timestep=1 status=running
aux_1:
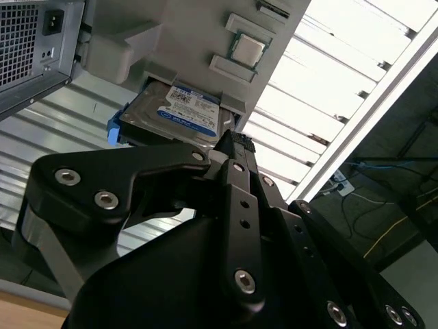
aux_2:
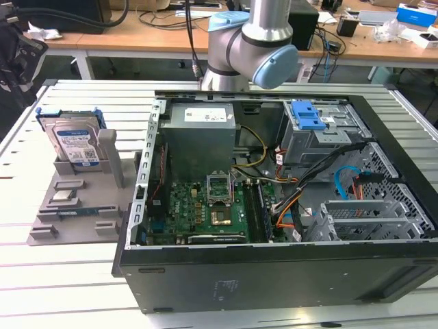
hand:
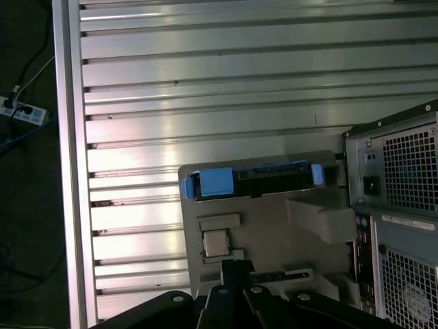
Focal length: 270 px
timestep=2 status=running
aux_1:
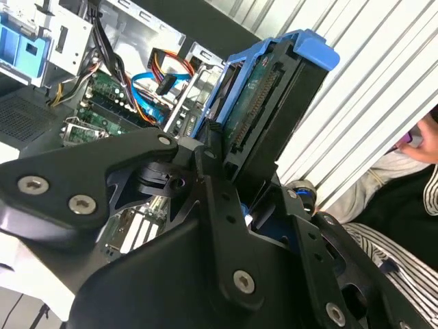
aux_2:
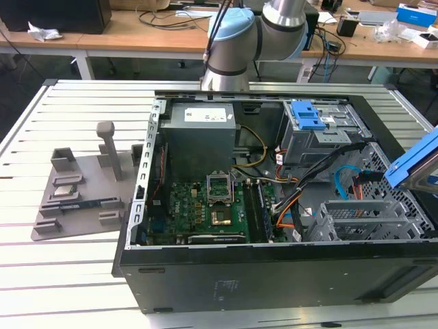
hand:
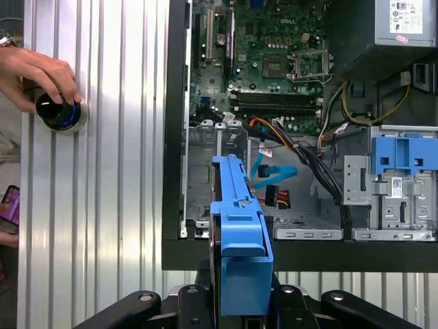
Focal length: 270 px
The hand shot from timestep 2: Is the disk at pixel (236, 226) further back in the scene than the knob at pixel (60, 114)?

nope

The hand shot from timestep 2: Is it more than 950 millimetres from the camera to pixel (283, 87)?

nope

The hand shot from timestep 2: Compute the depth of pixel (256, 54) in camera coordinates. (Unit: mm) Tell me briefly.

Pixel (256, 54) appears at a camera distance of 479 millimetres.

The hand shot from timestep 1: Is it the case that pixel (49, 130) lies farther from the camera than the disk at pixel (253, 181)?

yep

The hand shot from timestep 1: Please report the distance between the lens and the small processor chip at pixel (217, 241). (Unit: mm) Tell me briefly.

From the lens, the small processor chip at pixel (217, 241) is about 356 millimetres away.

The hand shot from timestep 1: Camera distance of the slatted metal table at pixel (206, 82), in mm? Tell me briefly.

The distance from the camera to the slatted metal table at pixel (206, 82) is 384 millimetres.

